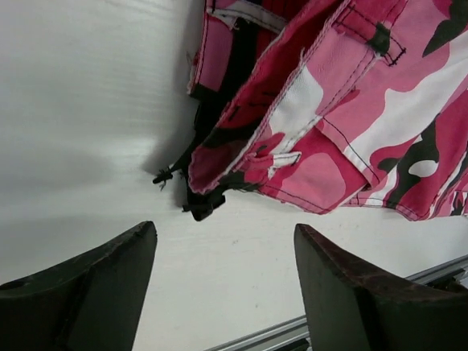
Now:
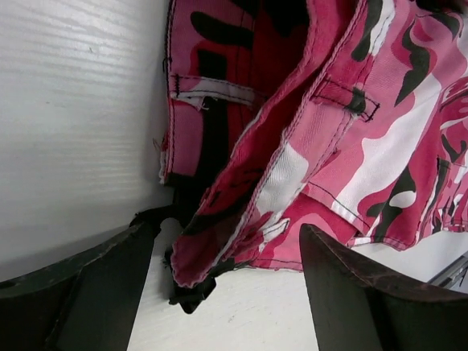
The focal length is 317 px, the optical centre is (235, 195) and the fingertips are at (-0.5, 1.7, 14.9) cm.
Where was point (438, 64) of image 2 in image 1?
out of view
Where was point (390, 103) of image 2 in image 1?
[418, 51]
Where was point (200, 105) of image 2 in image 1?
[232, 25]
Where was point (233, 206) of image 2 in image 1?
[249, 126]
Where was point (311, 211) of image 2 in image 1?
[323, 150]
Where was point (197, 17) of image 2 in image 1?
out of view
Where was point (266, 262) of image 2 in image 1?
[273, 191]
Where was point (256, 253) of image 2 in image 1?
[265, 178]
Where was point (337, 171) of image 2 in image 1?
[354, 115]
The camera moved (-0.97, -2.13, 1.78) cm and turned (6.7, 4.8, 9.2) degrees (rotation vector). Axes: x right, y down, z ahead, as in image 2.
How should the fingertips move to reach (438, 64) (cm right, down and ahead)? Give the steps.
Same point in image 1: out of view, so can't triangulate
Depth ≈ 19.2 cm
Right of the camera ≈ 12.5 cm
Down from the camera ≈ -8.0 cm
From the fingertips = (right, down, depth) − fingertips = (12.5, -8.0, 19.2) − (-0.5, 1.7, 14.9) = (13.0, -9.7, 4.3) cm
Would the fingertips close on that exact spot? no
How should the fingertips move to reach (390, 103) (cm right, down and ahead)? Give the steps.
Same point in image 1: (418, 51)
Lens distortion: small
Corrected for the turn = (418, 51) rotated by (-6.7, -4.8, -9.2) degrees = (357, 76)
Disparity in x = 357 − 390 = -33 px
Pixels from centre = 357 − 235 = 122 px
Depth = (focal length × move right − pixels from centre × move ahead) ÷ disparity = (317 × (-0.97) − 122 × 1.78) ÷ (-33) = (-307.49 − 217.16) ÷ (-33) = -524.65 ÷ (-33) = 15.9 cm
Right of the camera ≈ 7.9 cm
Down from the camera ≈ -4.7 cm
From the fingertips = (right, down, depth) − fingertips = (7.9, -4.7, 15.9) − (-0.5, 1.7, 14.9) = (8.4, -6.4, 1.0) cm
Would the fingertips close on that exact spot? no
